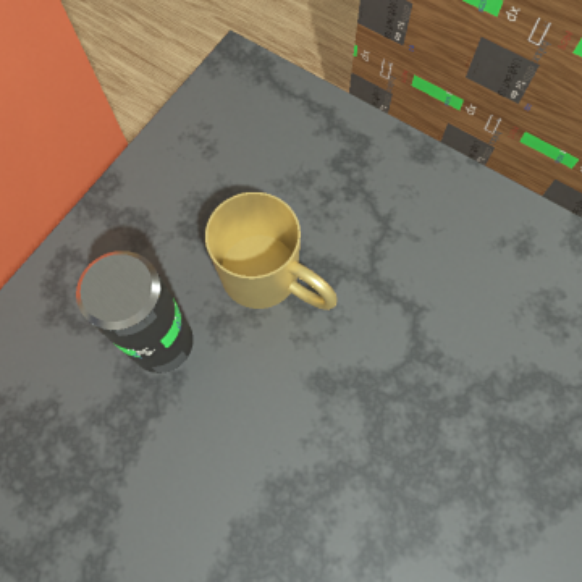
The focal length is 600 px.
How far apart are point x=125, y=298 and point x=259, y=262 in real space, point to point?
About 166 mm
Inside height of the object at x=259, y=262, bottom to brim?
About 70 mm
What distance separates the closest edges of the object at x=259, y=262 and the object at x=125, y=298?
About 40 mm
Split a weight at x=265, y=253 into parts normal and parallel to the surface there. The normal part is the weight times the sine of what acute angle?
About 90 degrees
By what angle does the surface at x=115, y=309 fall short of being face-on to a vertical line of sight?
About 0 degrees
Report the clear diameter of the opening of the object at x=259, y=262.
About 68 mm
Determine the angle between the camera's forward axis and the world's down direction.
About 20 degrees
